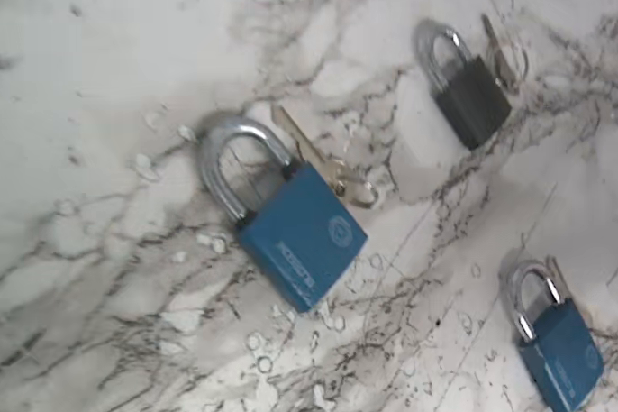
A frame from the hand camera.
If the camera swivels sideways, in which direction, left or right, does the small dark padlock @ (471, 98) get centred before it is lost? right
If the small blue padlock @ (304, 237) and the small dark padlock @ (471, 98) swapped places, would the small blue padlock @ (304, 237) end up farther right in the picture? yes
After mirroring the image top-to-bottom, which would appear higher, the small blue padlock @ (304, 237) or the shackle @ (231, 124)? the small blue padlock
